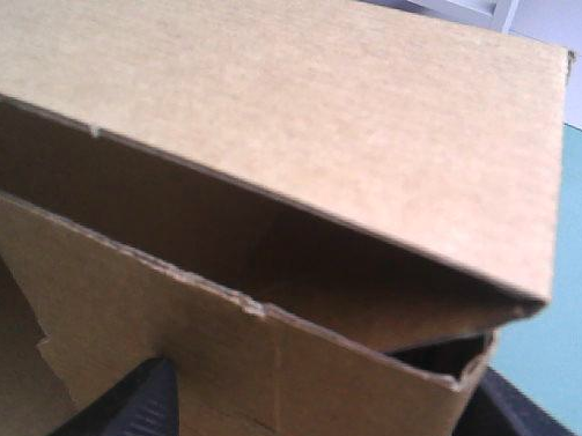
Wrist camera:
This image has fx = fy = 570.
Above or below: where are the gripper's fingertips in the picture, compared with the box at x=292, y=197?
below

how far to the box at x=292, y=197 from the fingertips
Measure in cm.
~5.5 centimetres

